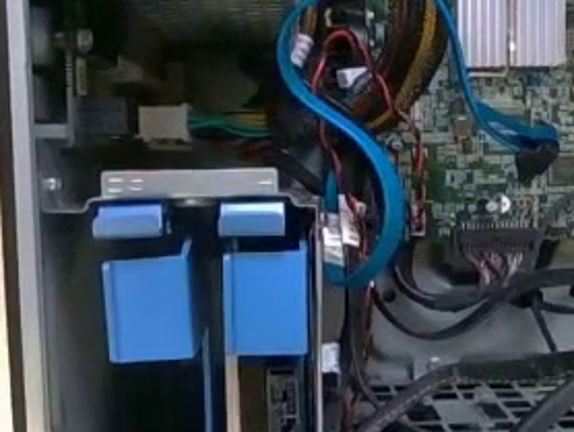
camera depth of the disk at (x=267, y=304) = 20.4 centimeters
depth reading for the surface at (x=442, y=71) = 33.5 centimeters
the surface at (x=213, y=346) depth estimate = 22.1 centimeters
